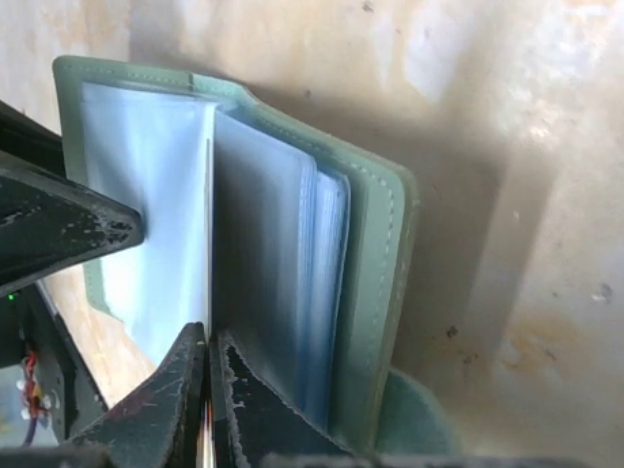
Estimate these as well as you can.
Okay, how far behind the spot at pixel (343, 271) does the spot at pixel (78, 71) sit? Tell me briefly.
I'd say 7.5 cm.
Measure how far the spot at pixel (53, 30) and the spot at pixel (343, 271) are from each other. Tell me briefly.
approx 25.2 cm
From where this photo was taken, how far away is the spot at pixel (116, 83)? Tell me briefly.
Roughly 18.5 cm from the viewpoint.
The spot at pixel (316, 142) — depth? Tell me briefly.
Estimated at 12.5 cm.
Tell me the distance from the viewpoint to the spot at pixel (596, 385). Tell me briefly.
Its depth is about 10.0 cm.
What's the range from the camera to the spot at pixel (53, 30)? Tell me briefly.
The camera is 29.3 cm from the spot at pixel (53, 30).
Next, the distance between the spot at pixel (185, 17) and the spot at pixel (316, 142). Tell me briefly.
8.7 cm or so.
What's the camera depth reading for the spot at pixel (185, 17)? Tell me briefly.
Somewhere near 18.3 cm.
